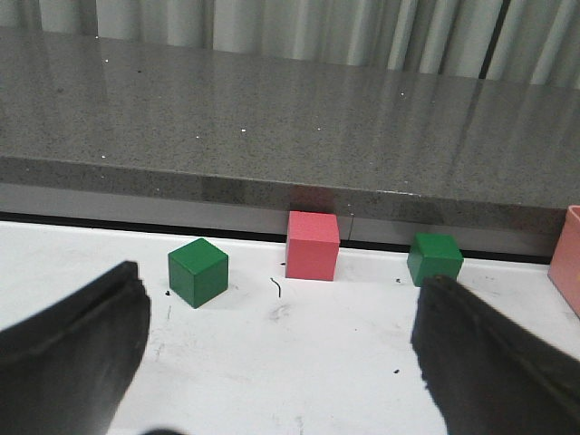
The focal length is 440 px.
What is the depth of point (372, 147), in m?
0.674
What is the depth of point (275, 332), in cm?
46.8
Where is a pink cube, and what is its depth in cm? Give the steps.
Pixel: (313, 240)
Edge pixels: (310, 278), (315, 213)
Size in pixels = √((315 - 310)² + (278 - 213)²) = 65 px
Real size ≈ 8.0 cm
Depth = focal length × real size / size in pixels = 440 × 8.0 / 65 = 54.2 cm
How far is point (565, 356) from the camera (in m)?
0.074
